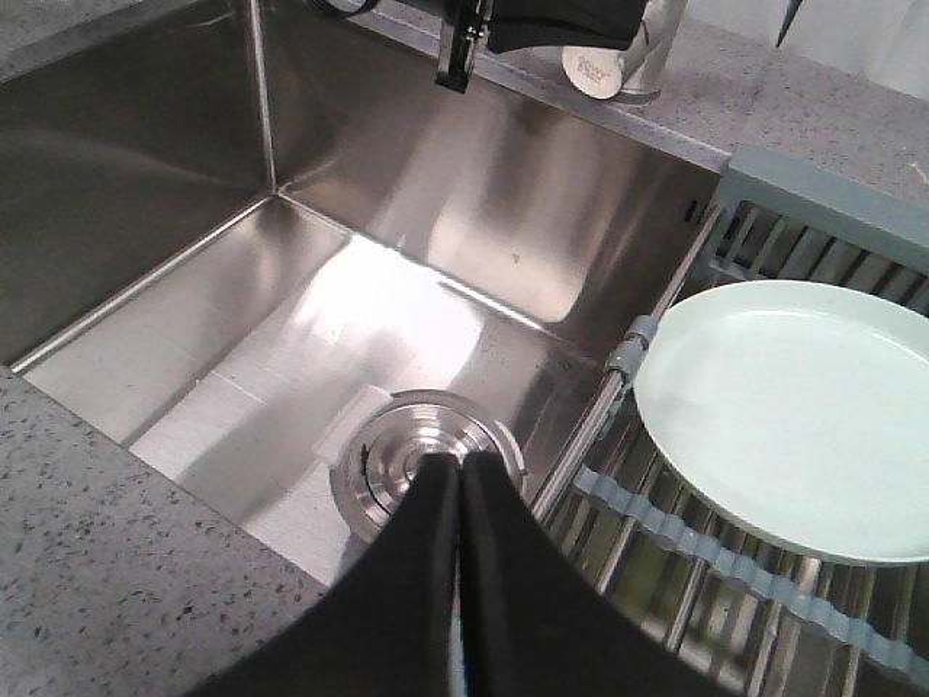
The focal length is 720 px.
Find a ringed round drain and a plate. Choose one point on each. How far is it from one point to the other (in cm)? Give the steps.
Ringed round drain: pixel (424, 421), depth ≈ 53.0 cm
Plate: pixel (781, 391), depth ≈ 38.4 cm
Difference in the image plane ≈ 20.2 cm
Depth difference = 53.0 - 38.4 = 14.6 cm
Total distance = sqrt(difference in the image plane^2 + depth difference^2) = sqrt(20.2^2 + 14.6^2) = 24.9 cm
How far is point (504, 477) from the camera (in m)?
0.106
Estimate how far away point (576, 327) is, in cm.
57.8
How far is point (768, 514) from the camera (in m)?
0.324
